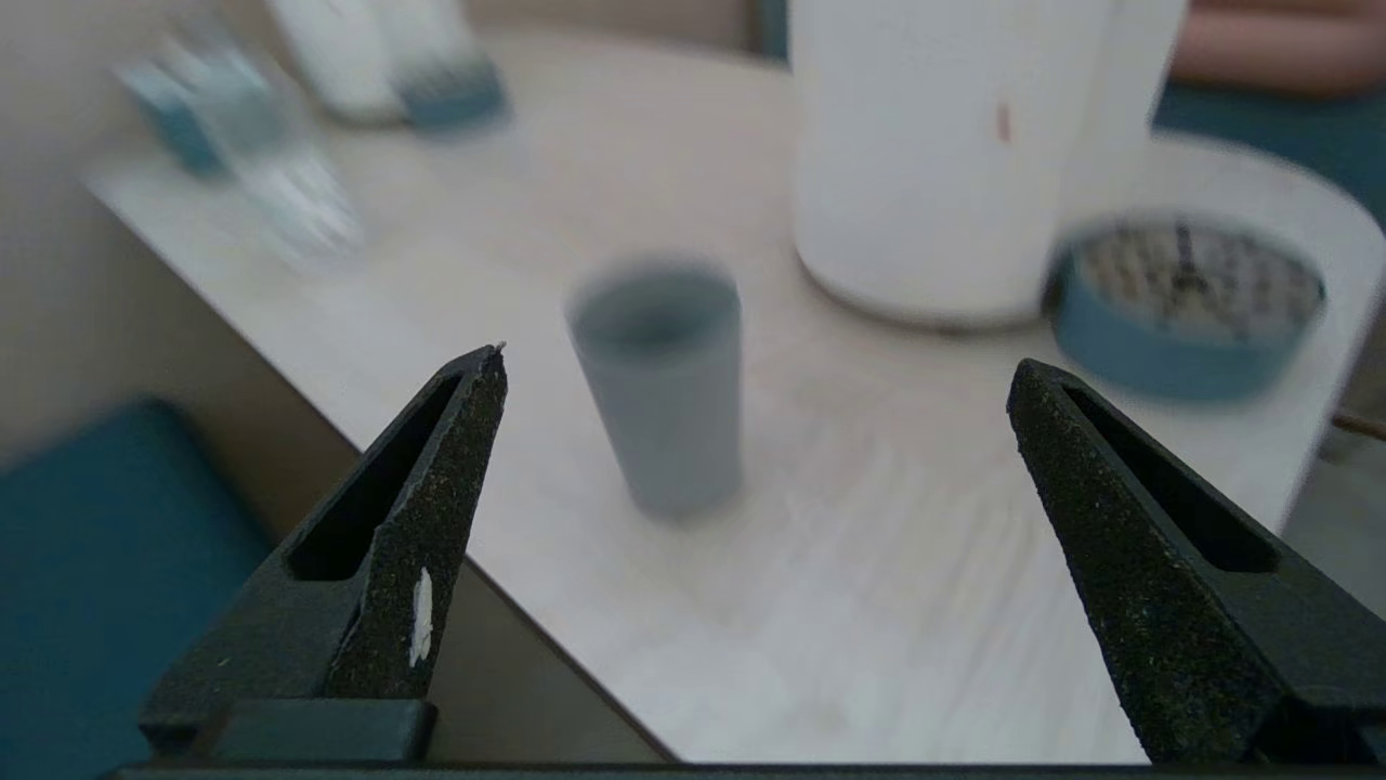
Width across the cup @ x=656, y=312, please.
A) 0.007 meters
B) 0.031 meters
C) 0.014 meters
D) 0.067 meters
D)
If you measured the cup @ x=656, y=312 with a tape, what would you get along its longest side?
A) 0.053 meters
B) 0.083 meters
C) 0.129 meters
C)
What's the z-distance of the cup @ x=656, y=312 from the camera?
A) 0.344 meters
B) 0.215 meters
A)
